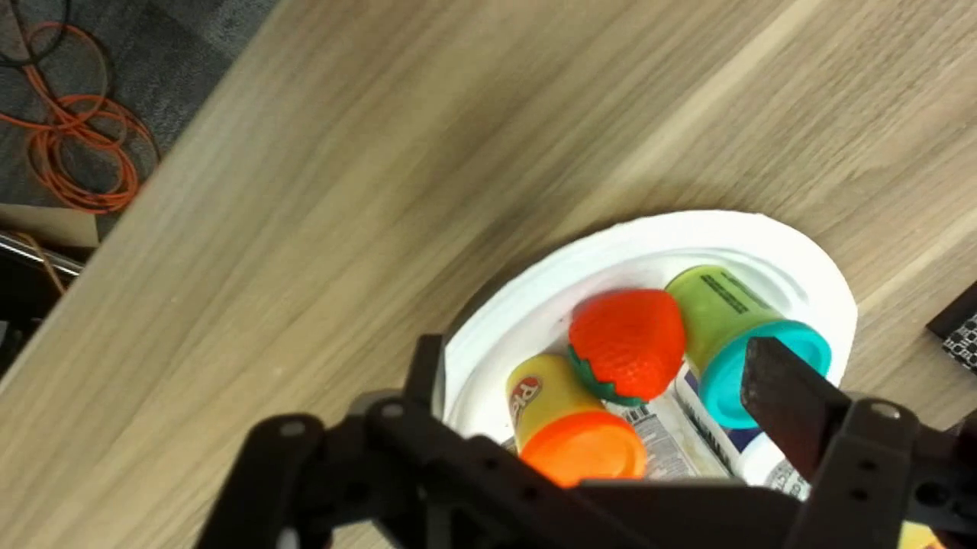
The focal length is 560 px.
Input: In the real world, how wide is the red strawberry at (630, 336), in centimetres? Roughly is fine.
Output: roughly 5 cm
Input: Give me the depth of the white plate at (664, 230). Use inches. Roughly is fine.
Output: The camera is 8 in from the white plate at (664, 230).
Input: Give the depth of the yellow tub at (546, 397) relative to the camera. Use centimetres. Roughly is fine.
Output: I'd say 23 cm.
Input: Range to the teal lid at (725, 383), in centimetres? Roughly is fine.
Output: Approximately 21 cm.
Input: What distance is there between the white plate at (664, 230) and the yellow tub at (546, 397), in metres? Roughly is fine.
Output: I'd say 0.08 m.
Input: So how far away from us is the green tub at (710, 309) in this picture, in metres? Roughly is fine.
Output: It's roughly 0.22 m from the lens.
